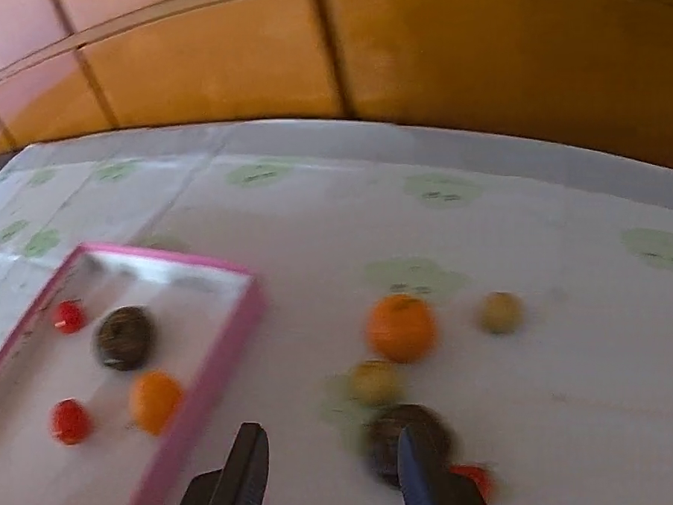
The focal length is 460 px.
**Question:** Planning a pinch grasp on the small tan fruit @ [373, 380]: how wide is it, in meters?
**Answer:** 0.027m

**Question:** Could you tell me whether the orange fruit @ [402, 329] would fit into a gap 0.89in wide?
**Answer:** No

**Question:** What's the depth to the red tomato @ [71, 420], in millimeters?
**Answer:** 250mm

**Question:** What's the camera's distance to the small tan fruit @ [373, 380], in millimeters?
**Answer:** 236mm

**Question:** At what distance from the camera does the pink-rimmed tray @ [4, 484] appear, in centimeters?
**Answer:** 24.7cm

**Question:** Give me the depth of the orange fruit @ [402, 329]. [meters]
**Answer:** 0.242m

